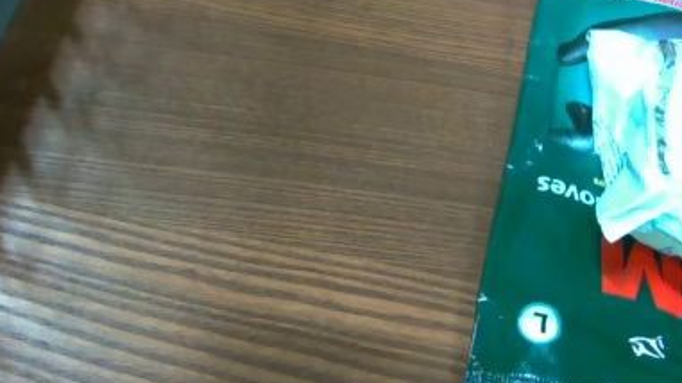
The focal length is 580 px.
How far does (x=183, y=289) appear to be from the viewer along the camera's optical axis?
21.6 cm

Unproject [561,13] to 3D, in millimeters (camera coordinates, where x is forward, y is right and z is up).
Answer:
(307, 110, 89)

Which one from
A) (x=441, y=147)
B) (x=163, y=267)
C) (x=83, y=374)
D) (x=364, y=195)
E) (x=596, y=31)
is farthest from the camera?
(x=596, y=31)

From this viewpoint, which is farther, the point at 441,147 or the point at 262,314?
the point at 441,147

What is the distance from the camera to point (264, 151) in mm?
256

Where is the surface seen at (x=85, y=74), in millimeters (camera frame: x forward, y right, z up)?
(265, -118, 54)

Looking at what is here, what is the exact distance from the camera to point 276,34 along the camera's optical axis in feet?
0.966

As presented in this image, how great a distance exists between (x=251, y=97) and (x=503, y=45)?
13.5 centimetres

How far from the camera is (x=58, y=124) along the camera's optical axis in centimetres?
24.8

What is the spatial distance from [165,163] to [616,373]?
0.637 feet

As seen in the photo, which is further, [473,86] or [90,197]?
[473,86]

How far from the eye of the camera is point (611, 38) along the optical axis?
0.282 meters

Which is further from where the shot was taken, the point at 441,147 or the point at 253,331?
the point at 441,147

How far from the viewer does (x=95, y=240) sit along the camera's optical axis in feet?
0.727

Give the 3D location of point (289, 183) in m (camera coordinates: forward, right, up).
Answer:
(0.248, -0.022, 0.003)

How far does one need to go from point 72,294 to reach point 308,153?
11.4 cm

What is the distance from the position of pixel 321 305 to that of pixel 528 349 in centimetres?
7.9

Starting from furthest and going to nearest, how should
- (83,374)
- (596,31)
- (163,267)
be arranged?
(596,31)
(163,267)
(83,374)

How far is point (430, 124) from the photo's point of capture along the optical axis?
0.277 meters

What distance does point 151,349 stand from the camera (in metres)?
0.202

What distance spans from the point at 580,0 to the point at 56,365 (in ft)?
0.966

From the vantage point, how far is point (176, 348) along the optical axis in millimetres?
204

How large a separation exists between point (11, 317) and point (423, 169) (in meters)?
0.177
